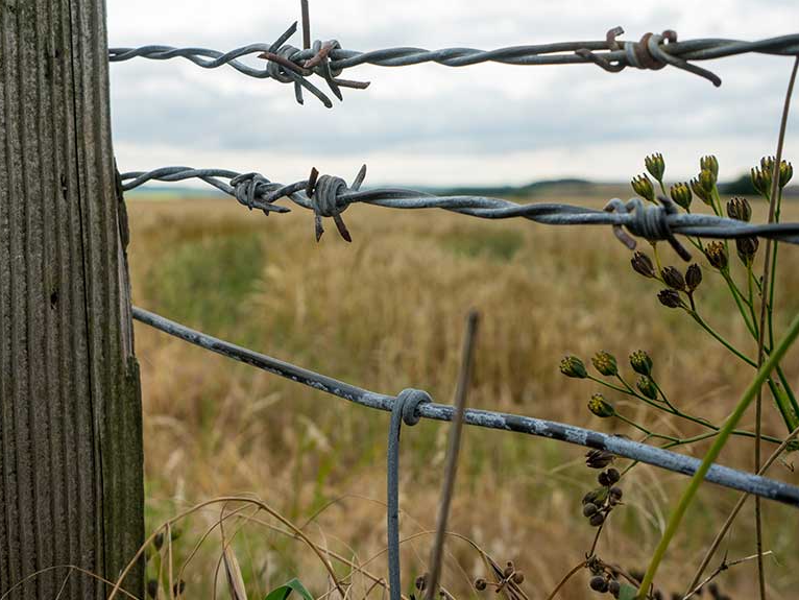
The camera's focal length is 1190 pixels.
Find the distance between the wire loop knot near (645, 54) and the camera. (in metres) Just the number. 0.322
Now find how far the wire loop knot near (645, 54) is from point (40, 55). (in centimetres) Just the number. 16.9
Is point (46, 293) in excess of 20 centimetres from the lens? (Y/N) Y
